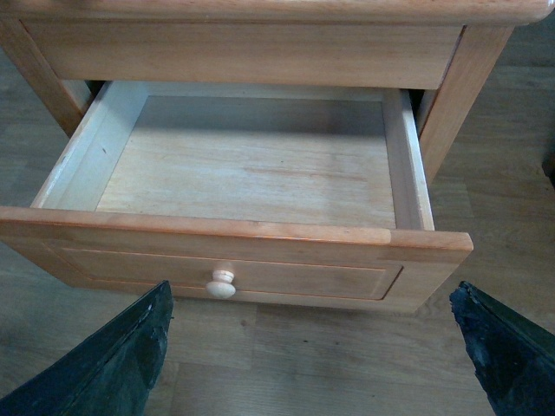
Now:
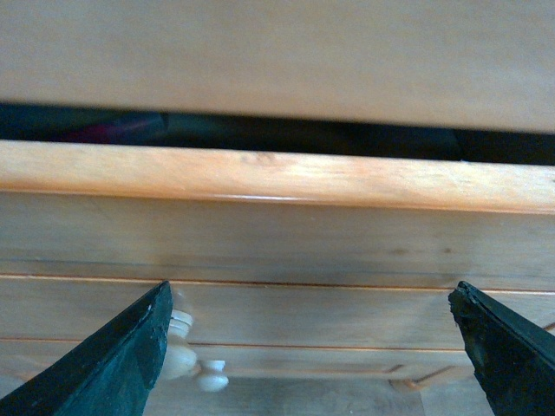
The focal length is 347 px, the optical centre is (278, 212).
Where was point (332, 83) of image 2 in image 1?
[289, 75]
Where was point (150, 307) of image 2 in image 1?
on the gripper
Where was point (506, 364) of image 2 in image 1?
on the gripper
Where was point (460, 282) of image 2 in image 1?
on the gripper
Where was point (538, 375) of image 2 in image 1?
on the gripper
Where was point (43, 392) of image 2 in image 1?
on the gripper
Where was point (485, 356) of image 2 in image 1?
on the gripper
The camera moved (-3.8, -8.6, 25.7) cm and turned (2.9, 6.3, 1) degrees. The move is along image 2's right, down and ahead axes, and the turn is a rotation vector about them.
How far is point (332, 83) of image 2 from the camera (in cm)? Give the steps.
In image 1: (289, 75)
Lens distortion: small
Corrected for the turn = (289, 75) rotated by (-2.9, -6.3, -1) degrees = (249, 95)
Parallax in x = 249 - 332 = -83 px
Pixels from centre = 249 - 278 = -29 px
Depth = (focal length * move right - pixels from centre * move ahead) / parallax = (347 * (-3.8) - (-29) * 25.7) / (-83) = (-1318.6 - (-745.3)) / (-83) = -573.3 / (-83) = 6.9 cm
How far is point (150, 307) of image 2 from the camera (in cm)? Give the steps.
In image 1: it moves with the camera, so can't triangulate
Estimated depth ≈ 8.2 cm
